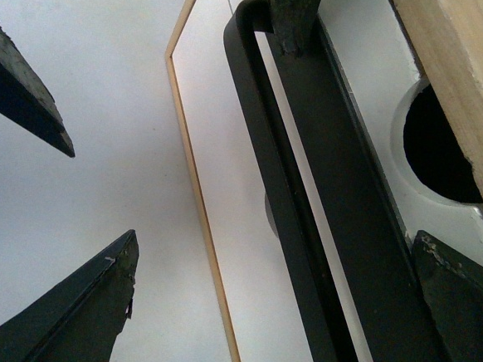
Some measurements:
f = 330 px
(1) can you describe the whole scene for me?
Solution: a long black object with a narrow pale gap down its length runs diagonally across a white or light grey surface. there's a thin tan strip to its left, and a thicker piece of light wood at the upper right next to a dark round opening with a pale rim. dark pointed shapes poke in from the left side and the bottom corners.
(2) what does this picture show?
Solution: it's a close-up of long black pieces lying on a pale surface, with thin wooden strips nearby and a dark round opening on the right.
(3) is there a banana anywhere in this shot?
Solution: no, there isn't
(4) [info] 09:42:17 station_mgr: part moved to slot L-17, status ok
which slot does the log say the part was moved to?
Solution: L-17
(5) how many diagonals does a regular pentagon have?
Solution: a regular pentagon has five diagonals.
